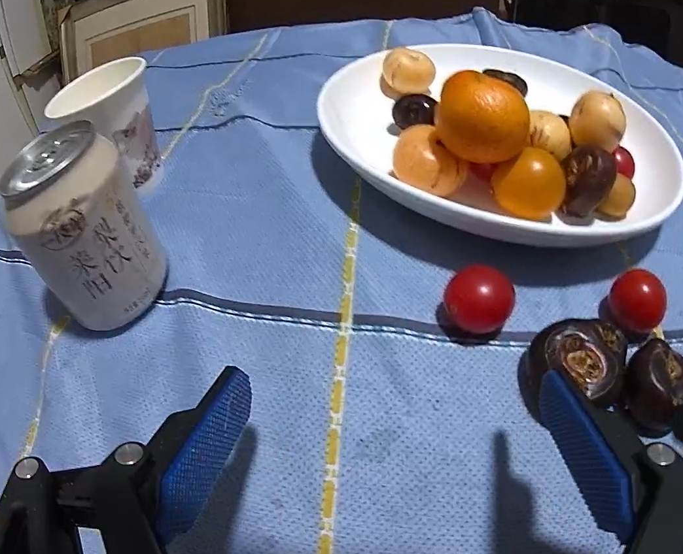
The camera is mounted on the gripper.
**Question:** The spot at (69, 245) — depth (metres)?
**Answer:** 0.138 m.

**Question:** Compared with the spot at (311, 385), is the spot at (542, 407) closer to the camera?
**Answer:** Yes.

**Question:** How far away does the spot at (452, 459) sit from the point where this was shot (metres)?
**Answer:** 0.134 m.

